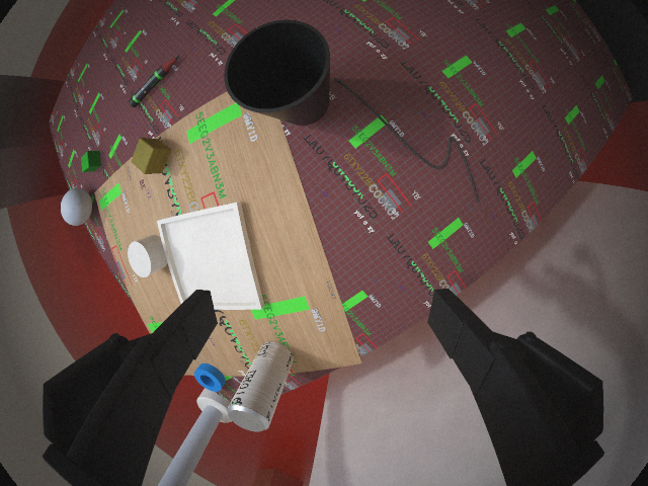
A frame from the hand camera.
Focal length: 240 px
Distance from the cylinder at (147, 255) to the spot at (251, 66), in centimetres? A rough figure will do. 28 centimetres
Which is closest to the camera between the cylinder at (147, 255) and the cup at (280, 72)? the cup
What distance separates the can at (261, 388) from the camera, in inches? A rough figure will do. 10 inches
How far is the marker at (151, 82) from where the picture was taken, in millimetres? 243 millimetres
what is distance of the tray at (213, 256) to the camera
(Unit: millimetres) 312 millimetres
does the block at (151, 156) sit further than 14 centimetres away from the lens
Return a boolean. true
